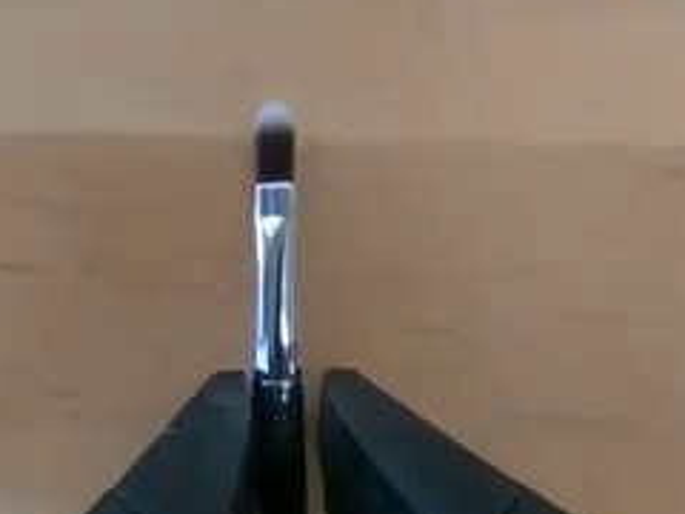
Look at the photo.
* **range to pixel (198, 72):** 11.4 cm
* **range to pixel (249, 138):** 11.4 cm
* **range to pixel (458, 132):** 11.7 cm
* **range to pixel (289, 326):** 11.2 cm
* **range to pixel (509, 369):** 11.7 cm
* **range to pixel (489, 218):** 11.7 cm
